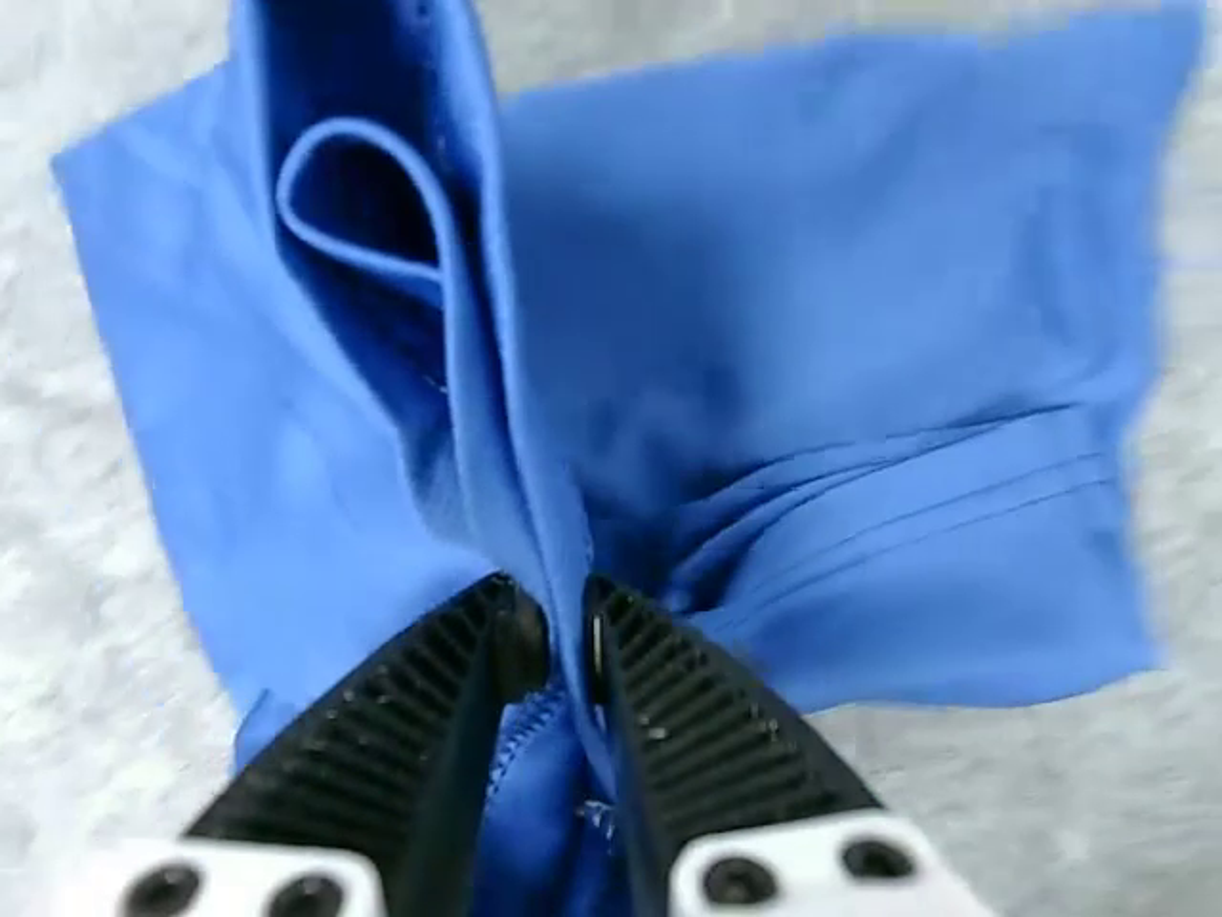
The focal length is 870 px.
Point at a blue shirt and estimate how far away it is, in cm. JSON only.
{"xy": [823, 342], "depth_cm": 19.3}
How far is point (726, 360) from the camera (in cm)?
19.3
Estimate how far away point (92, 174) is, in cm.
18.9
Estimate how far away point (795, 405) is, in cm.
19.4
